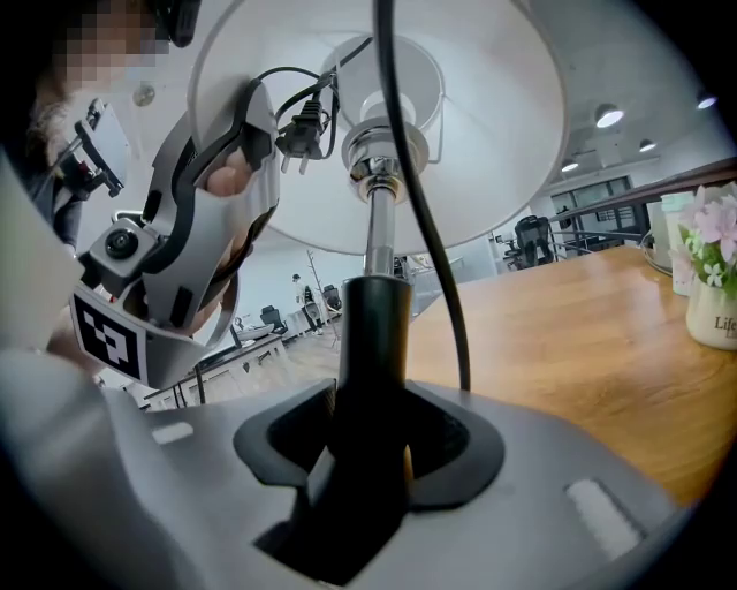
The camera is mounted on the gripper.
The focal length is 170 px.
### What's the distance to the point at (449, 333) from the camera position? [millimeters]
Looks like 433 millimeters.

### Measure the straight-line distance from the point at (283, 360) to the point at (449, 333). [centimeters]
I get 134.3 centimeters.

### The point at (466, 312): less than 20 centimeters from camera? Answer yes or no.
no

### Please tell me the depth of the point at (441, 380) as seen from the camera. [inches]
11.0 inches, roughly.

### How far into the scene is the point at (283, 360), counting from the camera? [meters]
The camera is 1.303 meters from the point at (283, 360).

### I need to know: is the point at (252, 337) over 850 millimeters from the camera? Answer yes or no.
yes

